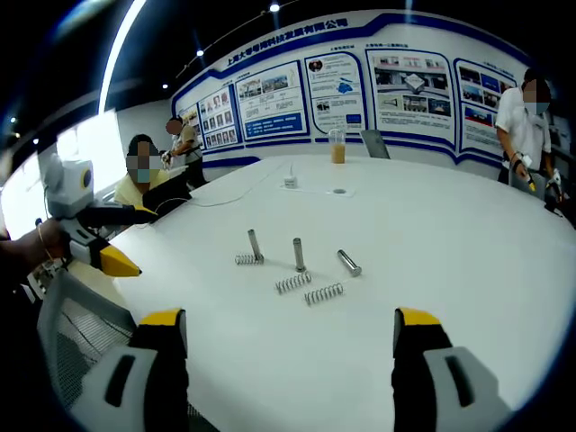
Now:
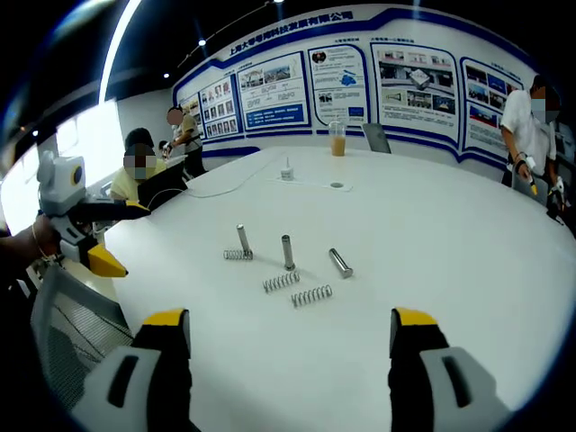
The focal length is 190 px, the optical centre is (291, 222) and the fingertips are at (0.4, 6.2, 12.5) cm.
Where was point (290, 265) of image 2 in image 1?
[301, 267]
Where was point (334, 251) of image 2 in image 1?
[342, 252]
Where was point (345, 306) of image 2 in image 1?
[354, 304]
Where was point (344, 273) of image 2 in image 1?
[353, 271]
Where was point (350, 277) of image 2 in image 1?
[359, 276]
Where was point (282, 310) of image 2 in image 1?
[292, 310]
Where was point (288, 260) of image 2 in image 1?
[299, 262]
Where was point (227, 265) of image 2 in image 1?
[238, 270]
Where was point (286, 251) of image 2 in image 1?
[297, 253]
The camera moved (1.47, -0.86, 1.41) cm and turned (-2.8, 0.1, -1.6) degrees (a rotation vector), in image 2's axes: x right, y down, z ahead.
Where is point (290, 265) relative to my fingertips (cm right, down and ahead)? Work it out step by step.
In image 1: (301, 267)
Lens distortion: small
Without the rotation = (301, 267) rotated by (2.8, -0.1, 1.6) degrees = (299, 258)
Disparity in x = 299 − 290 = 9 px, too small to triangulate
Depth ≈ 28.1 cm
Right of the camera = (x − centre x) × depth / focal length = (290 − 291) × 28.1 / 190 = -0.1 cm
Down from the camera = (y − centre y) × depth / focal length = (265 − 222) × 28.1 / 190 = 6.4 cm
From the fingertips = (right, down, depth) − fingertips = (-0.1, 6.4, 28.1) − (0.4, 6.2, 12.5) = (-0.5, 0.2, 15.6) cm
Between the fingers? no
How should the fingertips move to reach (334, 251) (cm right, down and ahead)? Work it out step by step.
In image 1: (342, 252)
Lens distortion: small
Without the rotation = (342, 252) rotated by (2.8, -0.1, 1.6) degrees = (341, 244)
Disparity in x = 341 − 334 = 7 px, too small to triangulate
Depth ≈ 29.3 cm
Right of the camera ≈ 6.8 cm
Down from the camera ≈ 4.5 cm
From the fingertips = (right, down, depth) − fingertips = (6.8, 4.5, 29.3) − (0.4, 6.2, 12.5) = (6.4, -1.7, 16.8) cm
Between the fingers? no
